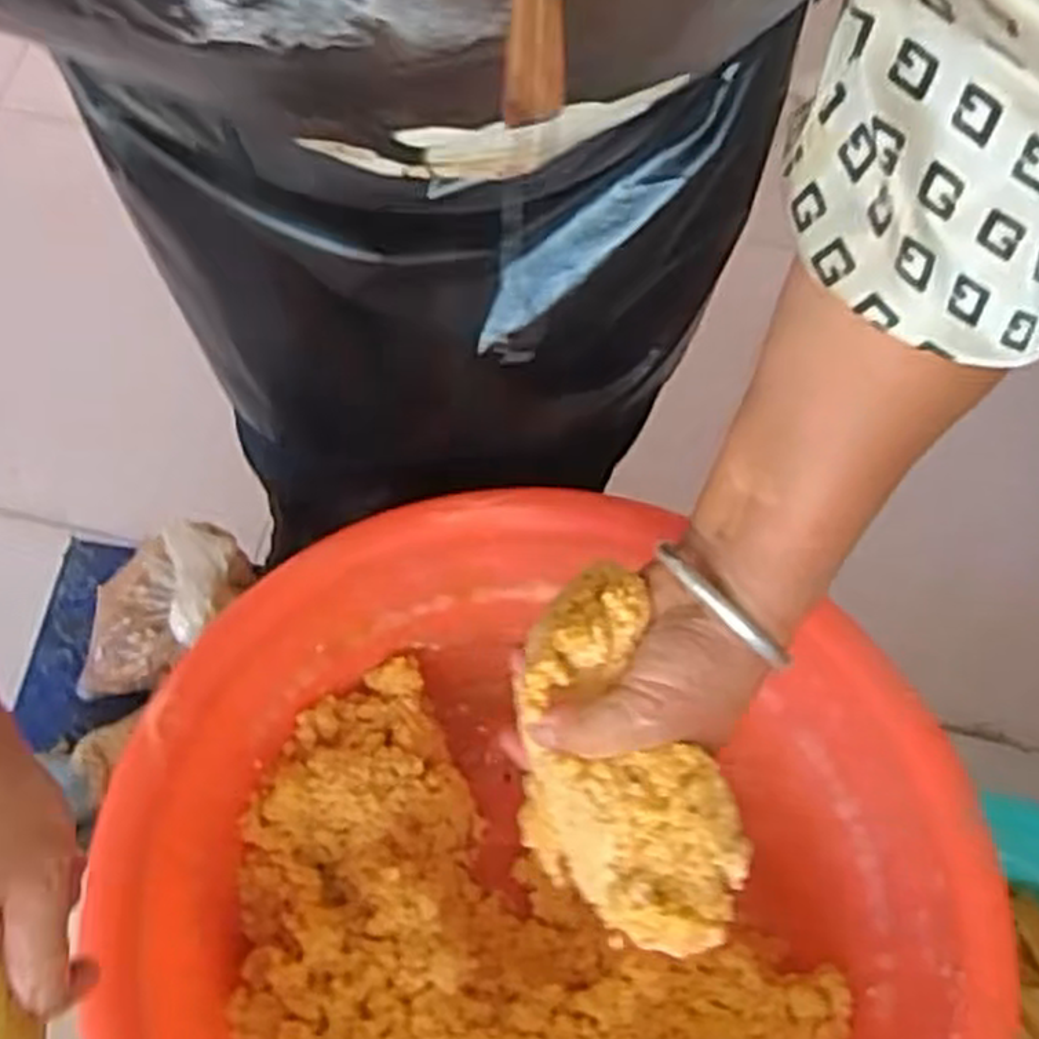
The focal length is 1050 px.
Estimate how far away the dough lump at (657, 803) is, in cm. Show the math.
Opposite edges: (564, 587), (715, 950)
True size ≈ 16.5 cm
Apparent size = √((715 − 564)² + (950 − 587)²) = 393 px
Distance = focal length × true size ÷ apparent size = 1050 × 16.5 ÷ 393 = 44.1 cm
